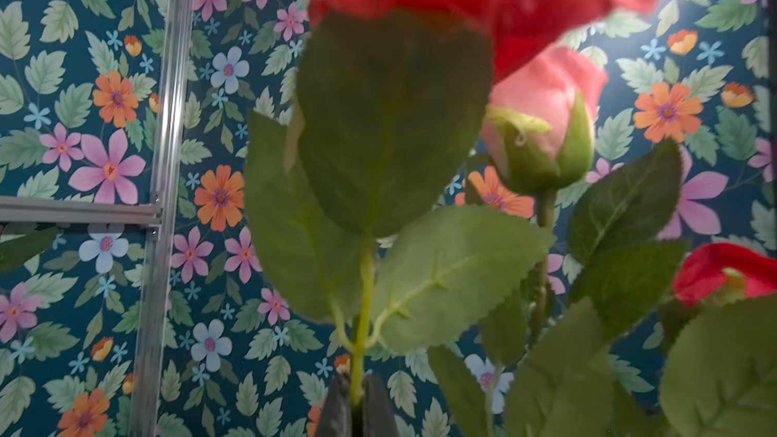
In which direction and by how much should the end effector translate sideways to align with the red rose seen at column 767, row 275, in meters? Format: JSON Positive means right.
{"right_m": 0.210}
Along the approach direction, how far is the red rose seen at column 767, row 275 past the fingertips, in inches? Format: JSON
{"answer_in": 3.1}
